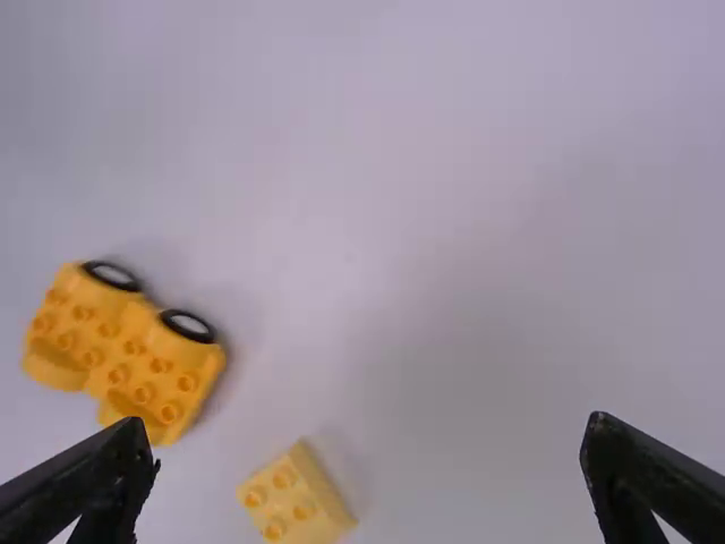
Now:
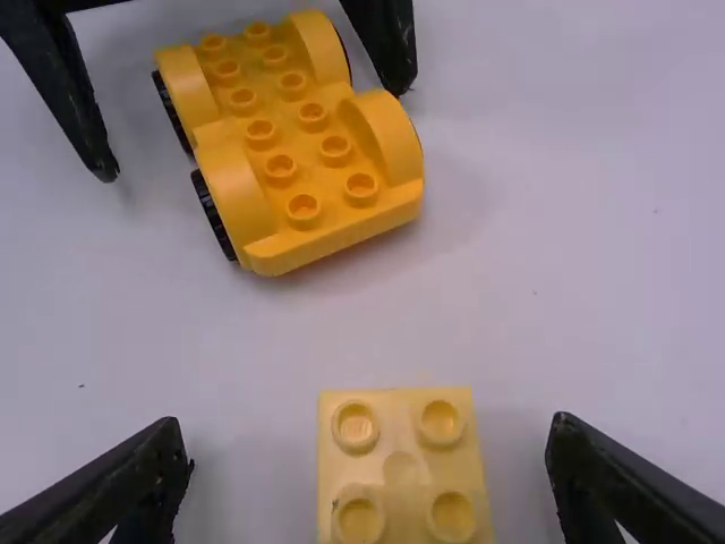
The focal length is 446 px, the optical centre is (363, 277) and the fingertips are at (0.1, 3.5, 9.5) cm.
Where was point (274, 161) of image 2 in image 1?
[137, 397]
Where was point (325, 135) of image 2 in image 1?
[148, 361]
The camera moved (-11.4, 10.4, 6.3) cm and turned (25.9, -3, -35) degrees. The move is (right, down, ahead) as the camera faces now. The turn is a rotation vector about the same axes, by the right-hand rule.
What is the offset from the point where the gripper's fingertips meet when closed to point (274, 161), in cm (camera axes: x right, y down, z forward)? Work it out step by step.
In image 1: (137, 397)
Lens distortion: small
With the camera's turn undone = (137, 397) rotated by (-25.9, 3, 35) degrees = (35, 451)
Parallax in y = 451 − 161 = 290 px
Pixels from centre = 451 − 277 = 174 px
Depth = (focal length × move down − pixels from centre × move ahead) ÷ parallax = (446 × 10.4 − 174 × 6.3) ÷ 290 = (4638.4 − 1096.2) ÷ 290 = 3542.2 ÷ 290 = 12.2 cm
Right of the camera = (x − centre x) × depth ÷ focal length = (274 − 363) × 12.2 ÷ 446 = -2.4 cm
Down from the camera = (y − centre y) × depth ÷ focal length = (161 − 277) × 12.2 ÷ 446 = -3.2 cm
From the fingertips = (right, down, depth) − fingertips = (-2.4, -3.2, 12.2) − (0.1, 3.5, 9.5) = (-2.5, -6.7, 2.7) cm
Is that point where the fingertips would close? no
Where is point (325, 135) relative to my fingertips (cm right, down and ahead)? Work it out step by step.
In image 1: (148, 361)
Lens distortion: small
With the camera's turn undone = (148, 361) rotated by (-25.9, 3, 35) degrees = (77, 423)
Parallax in y = 423 − 135 = 288 px
Pixels from centre = 423 − 277 = 146 px
Depth = (focal length × move down − pixels from centre × move ahead) ÷ parallax = (446 × 10.4 − 146 × 6.3) ÷ 288 = (4638.4 − 919.8) ÷ 288 = 3718.6 ÷ 288 = 12.9 cm
Right of the camera = (x − centre x) × depth ÷ focal length = (325 − 363) × 12.9 ÷ 446 = -1.1 cm
Down from the camera = (y − centre y) × depth ÷ focal length = (135 − 277) × 12.9 ÷ 446 = -4.1 cm
From the fingertips = (right, down, depth) − fingertips = (-1.1, -4.1, 12.9) − (0.1, 3.5, 9.5) = (-1.2, -7.6, 3.4) cm
Is that point where the fingertips would close? no
